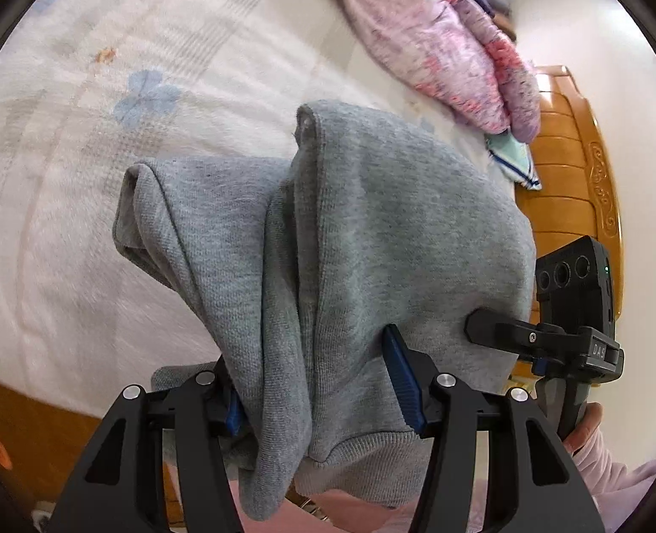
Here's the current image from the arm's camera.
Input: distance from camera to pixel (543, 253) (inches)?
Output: 34.2
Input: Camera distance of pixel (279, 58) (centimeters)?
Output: 33.8
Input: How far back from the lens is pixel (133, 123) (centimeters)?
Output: 22.6
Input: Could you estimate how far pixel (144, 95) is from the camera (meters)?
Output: 0.229
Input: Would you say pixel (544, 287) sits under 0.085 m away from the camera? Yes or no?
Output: No
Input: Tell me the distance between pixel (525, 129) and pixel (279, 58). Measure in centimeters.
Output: 79.5
